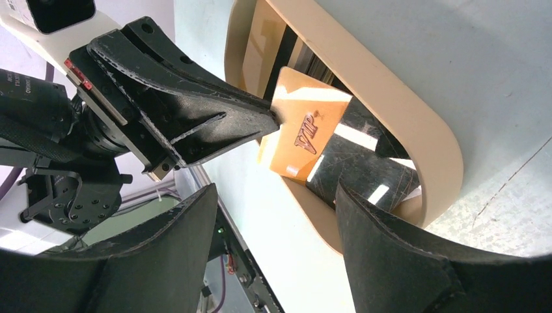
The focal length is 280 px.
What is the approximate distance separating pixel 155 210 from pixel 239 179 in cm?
50.8

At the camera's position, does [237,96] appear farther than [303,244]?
No

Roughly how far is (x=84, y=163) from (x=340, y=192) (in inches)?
9.49

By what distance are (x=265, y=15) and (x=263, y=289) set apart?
0.41 m

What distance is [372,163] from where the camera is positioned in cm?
16.2

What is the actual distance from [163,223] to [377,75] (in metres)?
0.12

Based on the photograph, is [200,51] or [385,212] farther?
[200,51]

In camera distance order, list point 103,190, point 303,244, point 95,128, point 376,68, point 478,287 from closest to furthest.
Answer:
1. point 478,287
2. point 376,68
3. point 95,128
4. point 103,190
5. point 303,244

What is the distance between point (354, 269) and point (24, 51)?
0.54 metres

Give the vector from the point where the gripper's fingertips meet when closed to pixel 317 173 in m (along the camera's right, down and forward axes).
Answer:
(0.029, -0.005, 0.048)

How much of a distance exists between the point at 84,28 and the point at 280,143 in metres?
0.15

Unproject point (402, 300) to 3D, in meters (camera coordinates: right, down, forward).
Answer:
(0.031, 0.036, 0.069)

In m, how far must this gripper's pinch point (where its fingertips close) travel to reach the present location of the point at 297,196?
0.06

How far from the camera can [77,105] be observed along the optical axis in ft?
0.74

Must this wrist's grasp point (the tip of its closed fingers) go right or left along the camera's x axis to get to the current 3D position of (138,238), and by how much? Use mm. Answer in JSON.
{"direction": "left", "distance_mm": 36}

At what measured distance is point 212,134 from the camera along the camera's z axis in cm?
19.6

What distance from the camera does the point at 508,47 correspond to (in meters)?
0.11

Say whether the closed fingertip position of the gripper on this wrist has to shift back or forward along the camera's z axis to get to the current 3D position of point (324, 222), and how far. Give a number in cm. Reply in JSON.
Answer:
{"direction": "forward", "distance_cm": 4.6}

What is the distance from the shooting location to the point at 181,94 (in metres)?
0.17

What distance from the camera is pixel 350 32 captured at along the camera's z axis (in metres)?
0.17

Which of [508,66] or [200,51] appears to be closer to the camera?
[508,66]

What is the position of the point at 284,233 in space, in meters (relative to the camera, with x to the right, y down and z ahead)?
(0.008, 0.092, 0.337)

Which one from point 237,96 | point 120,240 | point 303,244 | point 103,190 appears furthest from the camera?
point 303,244

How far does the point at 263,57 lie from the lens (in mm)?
199

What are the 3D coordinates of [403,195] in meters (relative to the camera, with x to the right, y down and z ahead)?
(0.069, 0.021, 0.156)

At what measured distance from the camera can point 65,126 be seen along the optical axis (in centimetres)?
22.0

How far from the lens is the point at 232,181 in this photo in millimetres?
438
